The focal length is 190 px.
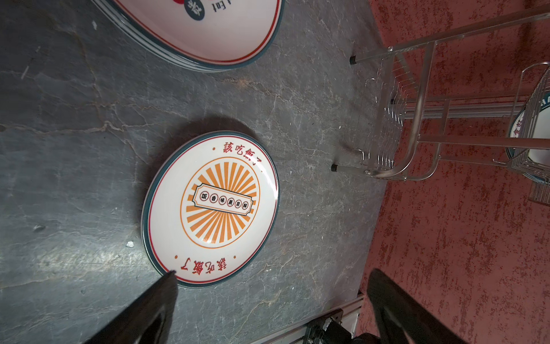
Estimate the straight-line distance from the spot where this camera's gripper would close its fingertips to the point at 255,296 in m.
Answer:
0.287

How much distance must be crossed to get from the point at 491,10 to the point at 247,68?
1.841 feet

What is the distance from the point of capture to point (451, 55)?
53.9cm

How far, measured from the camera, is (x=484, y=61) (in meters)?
0.525

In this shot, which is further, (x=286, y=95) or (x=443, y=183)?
(x=443, y=183)

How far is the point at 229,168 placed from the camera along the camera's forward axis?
25.0cm

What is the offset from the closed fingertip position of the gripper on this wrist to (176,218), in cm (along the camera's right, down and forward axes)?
(-10.6, -0.1, 11.6)

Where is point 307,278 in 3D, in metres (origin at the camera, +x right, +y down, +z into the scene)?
(0.081, 0.235, 0.450)

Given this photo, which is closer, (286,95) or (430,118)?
(286,95)

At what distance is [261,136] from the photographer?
291 millimetres

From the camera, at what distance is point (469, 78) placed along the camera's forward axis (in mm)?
589

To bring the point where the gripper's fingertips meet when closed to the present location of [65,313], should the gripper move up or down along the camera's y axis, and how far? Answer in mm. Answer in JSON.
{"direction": "down", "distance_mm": 66}

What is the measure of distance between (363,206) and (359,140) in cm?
21.9

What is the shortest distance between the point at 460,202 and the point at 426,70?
0.570 m

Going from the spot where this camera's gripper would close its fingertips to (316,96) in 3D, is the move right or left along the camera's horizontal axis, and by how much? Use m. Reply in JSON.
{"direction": "right", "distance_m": 0.082}

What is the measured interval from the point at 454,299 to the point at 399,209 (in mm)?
295

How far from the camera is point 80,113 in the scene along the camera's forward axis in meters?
0.157

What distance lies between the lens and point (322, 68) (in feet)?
1.211

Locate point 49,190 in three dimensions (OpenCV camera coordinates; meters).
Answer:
(-0.176, 0.015, 0.152)

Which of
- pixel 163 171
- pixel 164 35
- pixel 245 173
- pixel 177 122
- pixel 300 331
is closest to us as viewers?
pixel 164 35

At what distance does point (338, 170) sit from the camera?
17.78 inches

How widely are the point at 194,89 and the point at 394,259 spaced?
0.863 metres

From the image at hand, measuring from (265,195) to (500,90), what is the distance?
0.817 m

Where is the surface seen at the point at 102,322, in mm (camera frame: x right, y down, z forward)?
(-167, 139, 188)

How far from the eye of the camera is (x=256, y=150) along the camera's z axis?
0.263 meters

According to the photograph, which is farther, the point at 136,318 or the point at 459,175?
the point at 459,175

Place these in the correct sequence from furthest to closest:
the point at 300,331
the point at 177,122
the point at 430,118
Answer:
the point at 430,118, the point at 300,331, the point at 177,122
